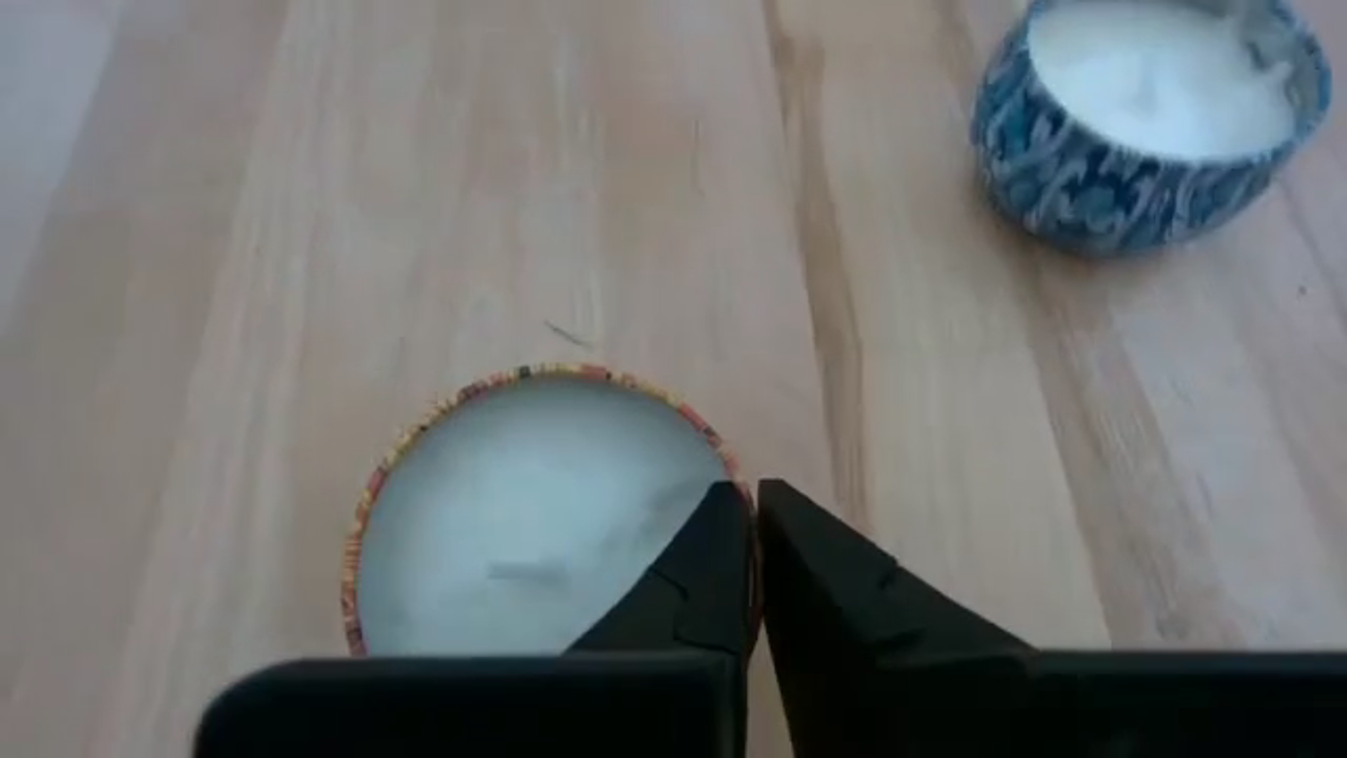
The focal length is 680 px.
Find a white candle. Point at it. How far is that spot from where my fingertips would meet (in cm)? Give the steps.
Where the fingertips would meet: at (742, 505), depth ~ 11.0 cm
White candle: at (1143, 62), depth ~ 14.4 cm
Ahead = object depth - fingertip depth = 14.4 - 11.0 = 3.4 cm
Right of the fingertips ~ 8.9 cm
Down from the fingertips ~ -8.8 cm
Distance = sqrt(ahead**2 + right**2 + down**2) = sqrt(3.4**2 + 8.9**2 + (-8.8)**2) = 13.0 cm
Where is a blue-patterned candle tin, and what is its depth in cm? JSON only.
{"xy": [1110, 201], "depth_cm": 13.8}
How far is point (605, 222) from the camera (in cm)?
16.7
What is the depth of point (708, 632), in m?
0.061
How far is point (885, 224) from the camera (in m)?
0.165
